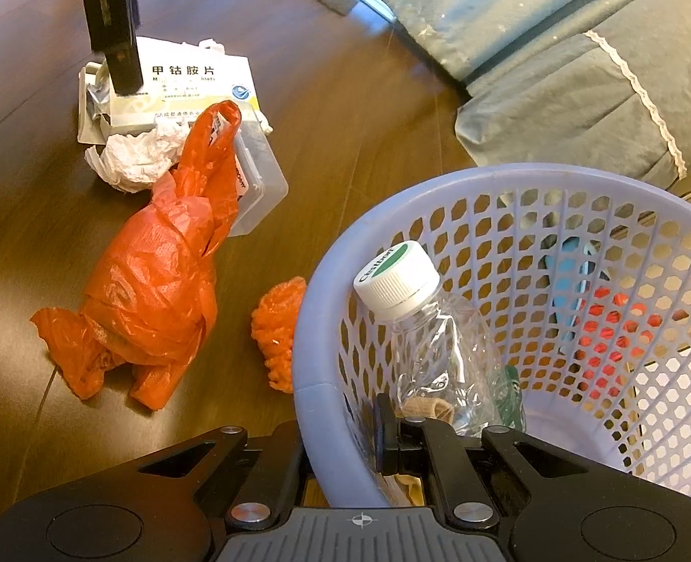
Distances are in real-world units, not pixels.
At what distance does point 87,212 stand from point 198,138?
97 millimetres

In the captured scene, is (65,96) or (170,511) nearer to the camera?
(170,511)

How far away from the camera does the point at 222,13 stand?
0.422 meters

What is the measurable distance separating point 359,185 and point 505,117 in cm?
48.8

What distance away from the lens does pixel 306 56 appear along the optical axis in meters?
0.497

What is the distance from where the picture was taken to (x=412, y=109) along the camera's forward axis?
64.6 centimetres

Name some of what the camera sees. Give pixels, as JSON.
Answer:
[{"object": "lavender basket", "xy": [311, 316]}]

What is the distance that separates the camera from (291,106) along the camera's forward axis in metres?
0.413

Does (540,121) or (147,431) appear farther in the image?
(540,121)

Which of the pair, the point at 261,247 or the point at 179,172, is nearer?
the point at 179,172

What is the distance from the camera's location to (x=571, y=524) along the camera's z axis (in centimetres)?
4.2

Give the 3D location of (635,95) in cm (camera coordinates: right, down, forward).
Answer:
(57.7, -38.4, 51.3)

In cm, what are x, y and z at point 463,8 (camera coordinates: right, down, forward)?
(29.5, -70.6, 74.0)

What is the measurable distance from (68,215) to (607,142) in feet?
2.777

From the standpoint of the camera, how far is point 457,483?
0.059 meters

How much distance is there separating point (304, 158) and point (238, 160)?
15.2cm

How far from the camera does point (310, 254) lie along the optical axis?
0.332m

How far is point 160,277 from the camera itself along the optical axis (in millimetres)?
173
